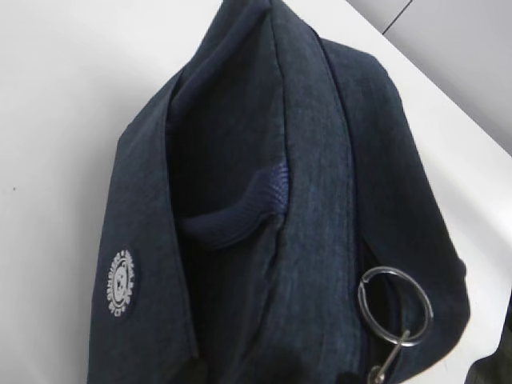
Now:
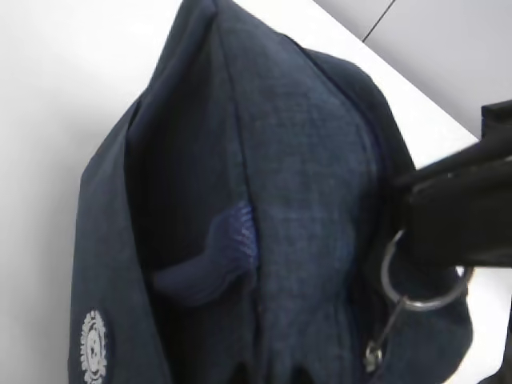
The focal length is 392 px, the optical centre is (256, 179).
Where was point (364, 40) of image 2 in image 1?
[384, 33]
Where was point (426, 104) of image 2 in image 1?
[438, 100]
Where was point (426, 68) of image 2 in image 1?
[440, 65]
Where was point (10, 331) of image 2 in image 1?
[49, 272]
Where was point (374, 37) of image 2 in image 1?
[392, 30]
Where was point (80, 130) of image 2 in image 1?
[114, 101]
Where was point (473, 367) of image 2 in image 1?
[461, 347]
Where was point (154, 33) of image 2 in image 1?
[184, 14]
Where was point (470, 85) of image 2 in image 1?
[482, 84]
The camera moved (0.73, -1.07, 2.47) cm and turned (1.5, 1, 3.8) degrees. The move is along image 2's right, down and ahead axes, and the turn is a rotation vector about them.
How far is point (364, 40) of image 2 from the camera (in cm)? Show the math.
Same point in image 1: (384, 33)
Lens distortion: small
With the camera's turn undone = (384, 33) rotated by (-1.5, -1, -3.8) degrees = (366, 38)
Disparity in x = 366 - 364 = 2 px, too small to triangulate
Estimated depth ~ 59.4 cm
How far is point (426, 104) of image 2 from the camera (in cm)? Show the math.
Same point in image 1: (438, 100)
Lens distortion: small
With the camera's turn undone = (438, 100) rotated by (-1.5, -1, -3.8) degrees = (424, 100)
Disparity in y = 100 - 104 = -4 px, too small to triangulate
Estimated depth ~ 55.8 cm
